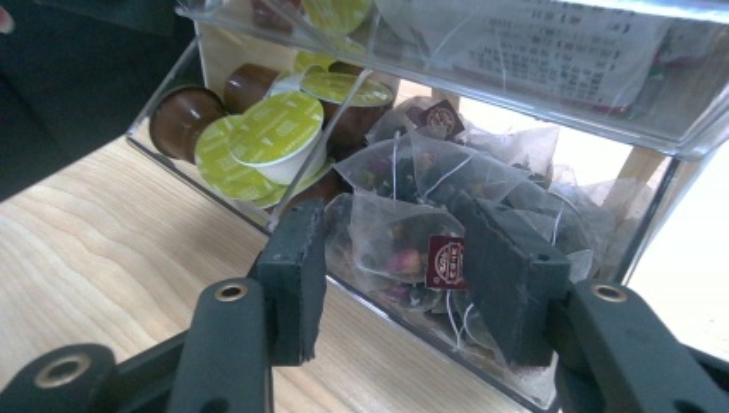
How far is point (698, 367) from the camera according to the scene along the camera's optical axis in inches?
1.98

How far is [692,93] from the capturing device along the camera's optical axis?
0.307 ft

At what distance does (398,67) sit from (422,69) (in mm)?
11

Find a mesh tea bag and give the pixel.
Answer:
(391,240)

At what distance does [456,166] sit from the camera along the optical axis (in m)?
0.173

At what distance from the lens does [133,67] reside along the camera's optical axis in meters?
0.935

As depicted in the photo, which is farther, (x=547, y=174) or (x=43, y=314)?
(x=43, y=314)

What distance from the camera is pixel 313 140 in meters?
0.183

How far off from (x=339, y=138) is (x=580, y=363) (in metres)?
0.154

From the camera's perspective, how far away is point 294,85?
22.1 centimetres

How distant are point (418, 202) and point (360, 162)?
3.6 centimetres

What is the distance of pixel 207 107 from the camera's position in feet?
0.768

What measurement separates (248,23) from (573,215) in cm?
19.2

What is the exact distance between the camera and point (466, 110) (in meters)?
0.210

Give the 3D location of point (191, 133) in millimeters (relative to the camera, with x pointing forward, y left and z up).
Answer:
(226, 104, 44)

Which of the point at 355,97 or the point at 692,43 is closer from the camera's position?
the point at 692,43

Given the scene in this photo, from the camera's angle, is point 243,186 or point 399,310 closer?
point 399,310

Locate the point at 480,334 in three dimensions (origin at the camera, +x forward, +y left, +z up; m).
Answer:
(0.143, -0.045, -0.049)
